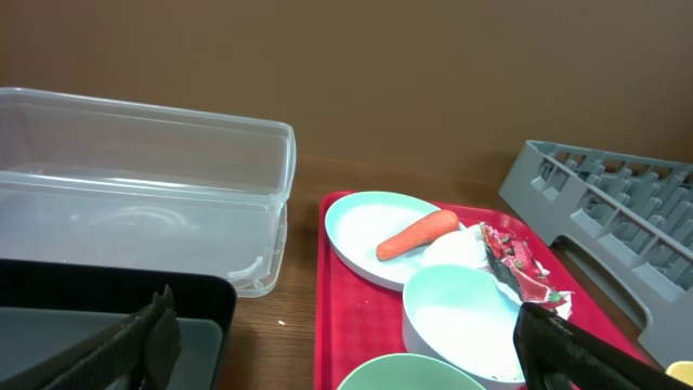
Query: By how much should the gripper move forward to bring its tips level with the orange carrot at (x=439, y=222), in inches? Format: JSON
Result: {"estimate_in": 11.7}
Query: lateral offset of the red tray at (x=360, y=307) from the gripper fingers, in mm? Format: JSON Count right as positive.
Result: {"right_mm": 13}
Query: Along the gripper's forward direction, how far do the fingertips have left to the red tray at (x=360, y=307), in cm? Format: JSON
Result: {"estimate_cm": 18.0}
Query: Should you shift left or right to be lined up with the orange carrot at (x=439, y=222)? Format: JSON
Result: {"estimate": "right"}
